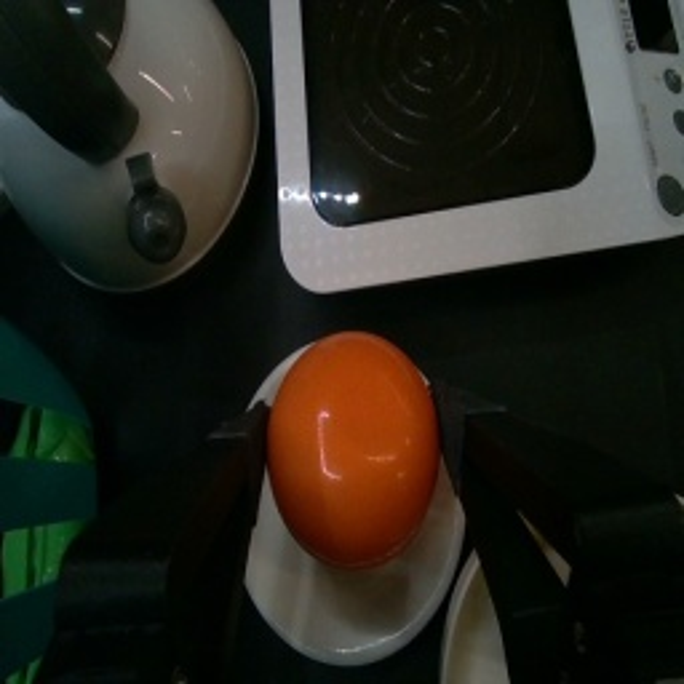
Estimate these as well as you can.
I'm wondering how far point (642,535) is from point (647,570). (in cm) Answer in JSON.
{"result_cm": 0.5}
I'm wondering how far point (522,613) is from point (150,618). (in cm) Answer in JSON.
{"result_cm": 8.3}
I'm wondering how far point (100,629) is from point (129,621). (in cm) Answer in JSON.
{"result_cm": 0.5}
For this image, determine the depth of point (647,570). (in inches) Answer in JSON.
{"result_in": 2.8}
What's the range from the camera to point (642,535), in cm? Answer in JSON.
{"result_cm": 7.2}
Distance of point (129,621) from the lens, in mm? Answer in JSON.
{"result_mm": 69}
